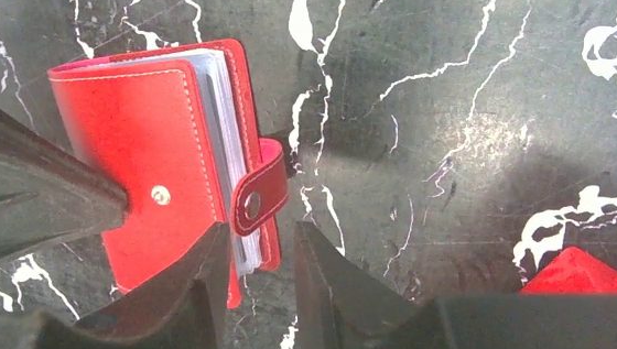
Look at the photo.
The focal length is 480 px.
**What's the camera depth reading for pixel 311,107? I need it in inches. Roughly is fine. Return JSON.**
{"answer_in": 7}

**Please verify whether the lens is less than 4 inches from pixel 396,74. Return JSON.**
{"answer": false}

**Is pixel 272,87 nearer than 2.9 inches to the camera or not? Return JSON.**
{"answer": false}

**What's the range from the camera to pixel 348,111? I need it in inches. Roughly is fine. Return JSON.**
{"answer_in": 7}

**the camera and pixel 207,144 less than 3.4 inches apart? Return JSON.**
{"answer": false}

